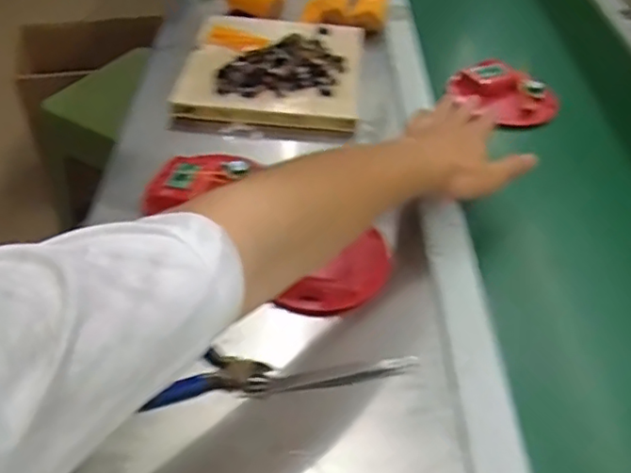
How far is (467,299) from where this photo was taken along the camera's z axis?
0.49m

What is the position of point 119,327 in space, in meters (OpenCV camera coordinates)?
(-0.076, 0.035, 0.234)

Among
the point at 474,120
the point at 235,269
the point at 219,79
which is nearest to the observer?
the point at 235,269

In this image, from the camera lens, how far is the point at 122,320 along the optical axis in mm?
236

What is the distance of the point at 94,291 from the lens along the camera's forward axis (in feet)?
0.76

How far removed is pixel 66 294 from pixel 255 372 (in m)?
0.23

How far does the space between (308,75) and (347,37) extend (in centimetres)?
12.0

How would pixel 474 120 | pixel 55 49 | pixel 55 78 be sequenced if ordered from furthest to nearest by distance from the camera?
1. pixel 55 49
2. pixel 55 78
3. pixel 474 120

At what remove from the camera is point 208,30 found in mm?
730

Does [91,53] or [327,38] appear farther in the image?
[91,53]

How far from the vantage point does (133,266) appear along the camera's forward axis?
0.825 feet

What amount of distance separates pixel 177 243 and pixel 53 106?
3.143 ft

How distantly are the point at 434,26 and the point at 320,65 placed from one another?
81.1 cm

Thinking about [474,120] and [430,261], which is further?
[474,120]

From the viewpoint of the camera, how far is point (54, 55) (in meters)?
1.51

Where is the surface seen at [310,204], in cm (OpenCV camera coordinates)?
(-0.3, -1.8, 33.9)

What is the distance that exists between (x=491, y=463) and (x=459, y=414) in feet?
0.12

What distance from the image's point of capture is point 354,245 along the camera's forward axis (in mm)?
506

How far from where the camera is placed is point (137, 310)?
0.24 m

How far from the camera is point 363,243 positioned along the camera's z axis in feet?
1.68

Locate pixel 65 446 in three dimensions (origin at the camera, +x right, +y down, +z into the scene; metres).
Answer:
(-0.095, 0.079, 0.229)

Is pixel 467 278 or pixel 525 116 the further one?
pixel 525 116

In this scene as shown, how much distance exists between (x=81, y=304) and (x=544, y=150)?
23.30 inches
